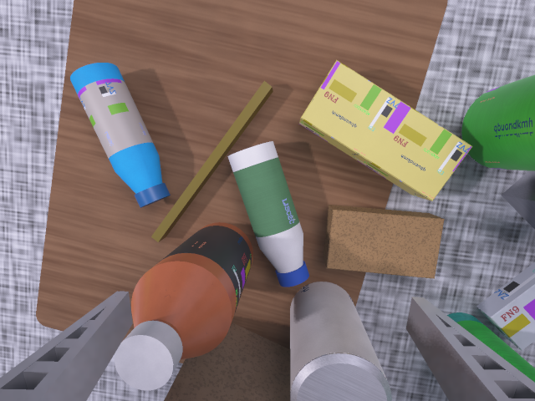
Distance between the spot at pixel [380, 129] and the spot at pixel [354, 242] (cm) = 10.1
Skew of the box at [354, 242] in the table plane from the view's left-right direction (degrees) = 4
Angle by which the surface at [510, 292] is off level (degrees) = 90
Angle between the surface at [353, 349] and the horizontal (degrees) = 90
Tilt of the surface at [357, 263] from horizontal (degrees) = 0
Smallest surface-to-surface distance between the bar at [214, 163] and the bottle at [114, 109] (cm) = 0.9
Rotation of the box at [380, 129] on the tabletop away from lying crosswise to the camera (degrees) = 32
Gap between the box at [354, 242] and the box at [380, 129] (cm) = 1.6
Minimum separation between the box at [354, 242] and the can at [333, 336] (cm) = 2.3
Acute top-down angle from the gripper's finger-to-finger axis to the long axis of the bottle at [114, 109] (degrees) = 65
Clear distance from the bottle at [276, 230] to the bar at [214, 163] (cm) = 0.6
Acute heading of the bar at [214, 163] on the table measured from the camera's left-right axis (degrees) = 52
